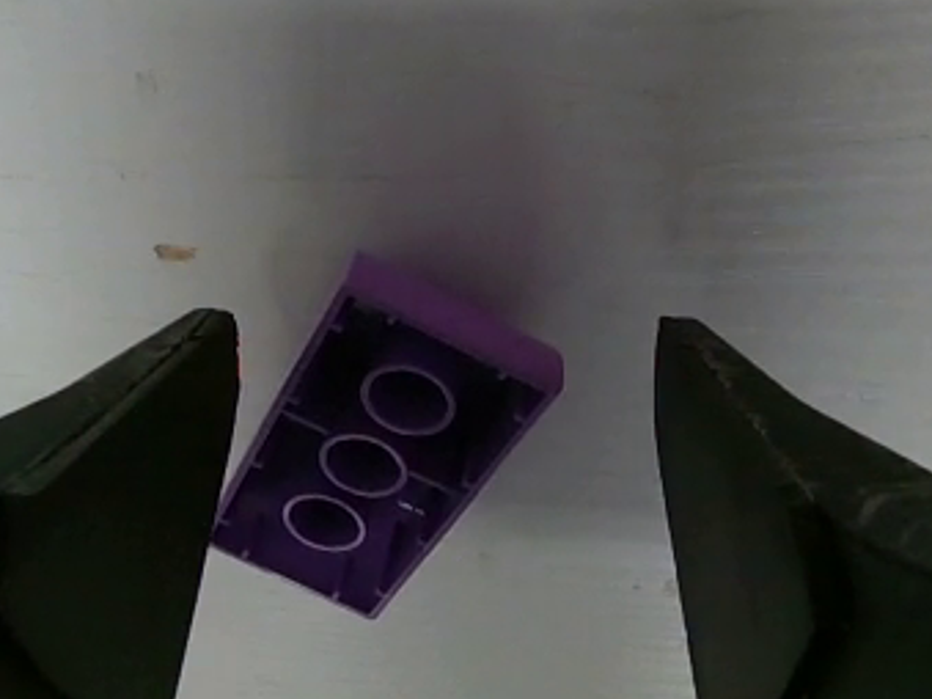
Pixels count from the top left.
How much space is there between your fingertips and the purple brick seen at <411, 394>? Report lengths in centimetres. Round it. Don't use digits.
one centimetre
